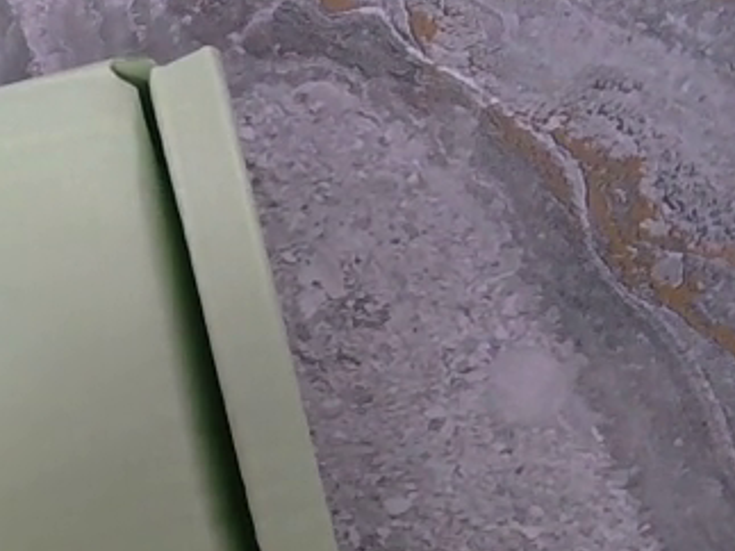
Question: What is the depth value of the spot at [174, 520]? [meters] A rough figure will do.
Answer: Approx. 0.09 m.

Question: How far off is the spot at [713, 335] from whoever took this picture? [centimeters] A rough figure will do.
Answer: Approx. 14 cm.

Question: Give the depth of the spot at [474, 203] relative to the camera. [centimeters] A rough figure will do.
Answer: Approx. 15 cm.

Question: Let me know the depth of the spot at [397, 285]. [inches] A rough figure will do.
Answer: Approx. 6 in.

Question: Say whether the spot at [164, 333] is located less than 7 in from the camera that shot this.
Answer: Yes.

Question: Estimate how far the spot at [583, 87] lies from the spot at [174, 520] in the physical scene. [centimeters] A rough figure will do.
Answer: Approx. 10 cm.

